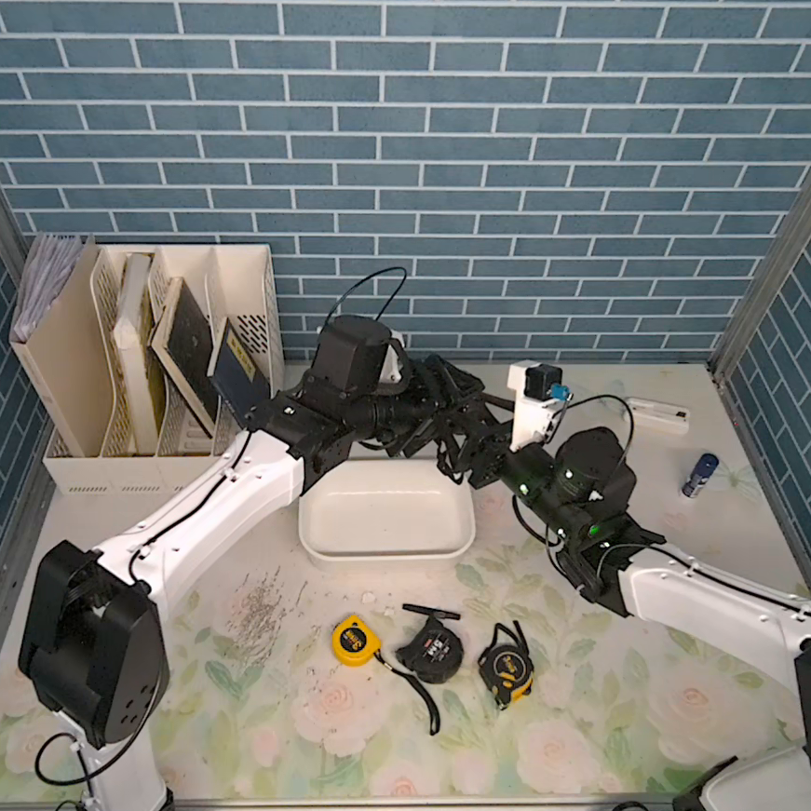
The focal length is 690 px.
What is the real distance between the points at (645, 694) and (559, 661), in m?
0.111
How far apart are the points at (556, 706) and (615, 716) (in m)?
0.074
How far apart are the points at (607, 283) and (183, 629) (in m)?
0.850
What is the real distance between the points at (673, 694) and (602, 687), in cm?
8.9
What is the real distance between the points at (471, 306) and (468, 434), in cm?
49.2
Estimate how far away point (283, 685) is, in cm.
87.4
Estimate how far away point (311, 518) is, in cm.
102.3
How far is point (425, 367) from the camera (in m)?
0.744
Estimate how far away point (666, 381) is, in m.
1.237
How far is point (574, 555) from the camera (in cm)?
66.4
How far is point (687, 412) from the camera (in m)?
1.140
